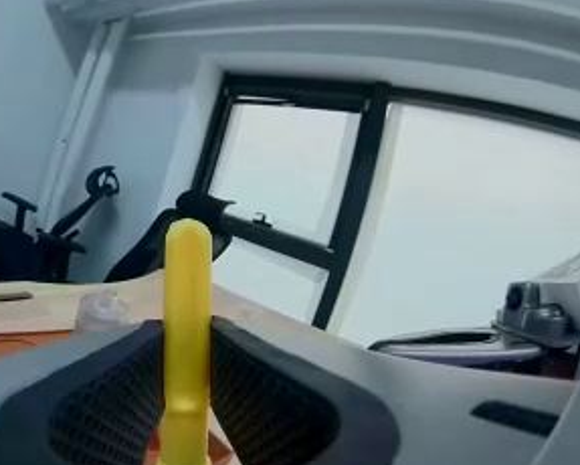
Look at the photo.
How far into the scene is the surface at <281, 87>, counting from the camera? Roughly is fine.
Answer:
161 centimetres
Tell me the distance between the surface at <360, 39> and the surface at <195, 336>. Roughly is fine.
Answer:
149 centimetres
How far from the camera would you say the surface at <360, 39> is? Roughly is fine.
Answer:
125 centimetres
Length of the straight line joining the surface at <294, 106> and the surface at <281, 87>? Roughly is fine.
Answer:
13 centimetres
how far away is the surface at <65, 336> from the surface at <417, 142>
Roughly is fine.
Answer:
158 centimetres
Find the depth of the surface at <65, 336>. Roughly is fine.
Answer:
33 centimetres
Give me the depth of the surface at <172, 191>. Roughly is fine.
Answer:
157 centimetres
